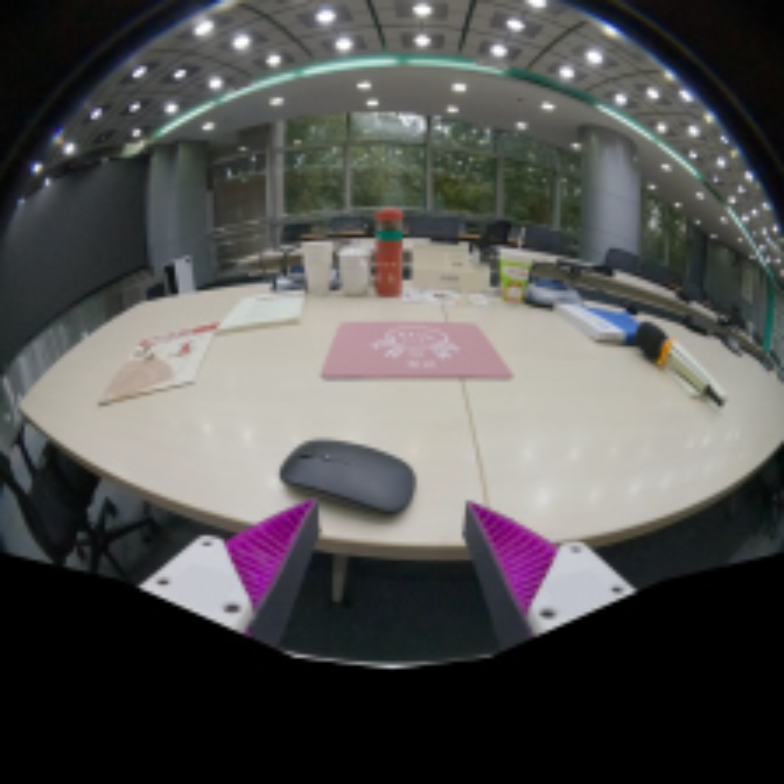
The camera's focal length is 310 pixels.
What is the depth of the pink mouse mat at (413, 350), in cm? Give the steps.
True size ≈ 26.0 cm
Edges: (330, 350), (495, 350)
Size in the image = 495 − 330 = 165 px
Distance = focal length × true size ÷ size in the image = 310 × 26.0 ÷ 165 = 48.8 cm
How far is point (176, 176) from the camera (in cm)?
281.2
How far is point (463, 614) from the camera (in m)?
0.76
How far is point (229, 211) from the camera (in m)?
4.27
